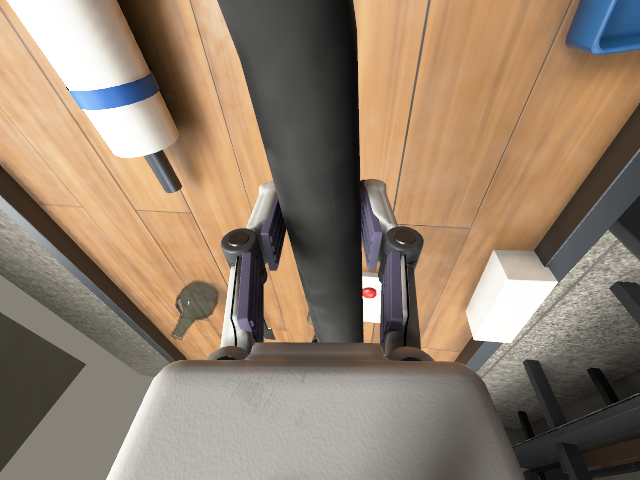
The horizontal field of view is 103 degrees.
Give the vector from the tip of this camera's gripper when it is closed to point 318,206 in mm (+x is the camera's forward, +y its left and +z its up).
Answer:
(-29, 2, 0)

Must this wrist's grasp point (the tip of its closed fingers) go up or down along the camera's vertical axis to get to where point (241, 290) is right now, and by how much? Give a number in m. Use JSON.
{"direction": "down", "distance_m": 0.031}

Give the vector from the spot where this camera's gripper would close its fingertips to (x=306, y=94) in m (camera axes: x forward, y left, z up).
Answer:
(-0.057, 0.006, 0.031)

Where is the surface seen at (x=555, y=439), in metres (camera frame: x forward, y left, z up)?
(1.816, -1.670, -1.415)

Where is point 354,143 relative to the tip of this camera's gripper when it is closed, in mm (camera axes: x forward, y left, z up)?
(-36, -12, 24)

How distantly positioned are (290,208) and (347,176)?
2.8 cm

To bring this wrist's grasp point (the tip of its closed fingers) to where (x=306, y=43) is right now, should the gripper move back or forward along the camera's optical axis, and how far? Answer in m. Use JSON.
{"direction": "back", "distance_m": 0.065}

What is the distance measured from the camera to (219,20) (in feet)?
0.97

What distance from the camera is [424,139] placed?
35.0 cm

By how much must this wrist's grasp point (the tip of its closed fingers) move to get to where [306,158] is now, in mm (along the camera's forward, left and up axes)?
(-43, 6, 16)

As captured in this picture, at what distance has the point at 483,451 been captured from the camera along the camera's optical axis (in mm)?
43

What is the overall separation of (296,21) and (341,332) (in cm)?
16.6

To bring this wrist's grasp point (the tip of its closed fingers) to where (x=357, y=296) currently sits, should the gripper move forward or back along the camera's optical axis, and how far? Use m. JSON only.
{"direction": "forward", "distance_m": 0.025}

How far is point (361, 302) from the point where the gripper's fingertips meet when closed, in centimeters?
7.5

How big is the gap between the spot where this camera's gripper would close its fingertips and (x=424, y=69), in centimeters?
27.3

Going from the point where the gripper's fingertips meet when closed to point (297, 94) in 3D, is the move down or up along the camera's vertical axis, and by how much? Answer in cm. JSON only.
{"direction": "up", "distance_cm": 3.1}

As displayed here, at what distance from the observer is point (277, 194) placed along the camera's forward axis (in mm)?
116

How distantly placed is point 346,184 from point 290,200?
0.02 metres

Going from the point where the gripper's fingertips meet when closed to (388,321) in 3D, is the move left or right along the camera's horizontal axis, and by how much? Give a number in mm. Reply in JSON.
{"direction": "right", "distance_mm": 20}

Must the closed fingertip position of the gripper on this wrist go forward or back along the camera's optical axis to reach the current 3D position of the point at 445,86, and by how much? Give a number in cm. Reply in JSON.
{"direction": "forward", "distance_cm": 17.0}
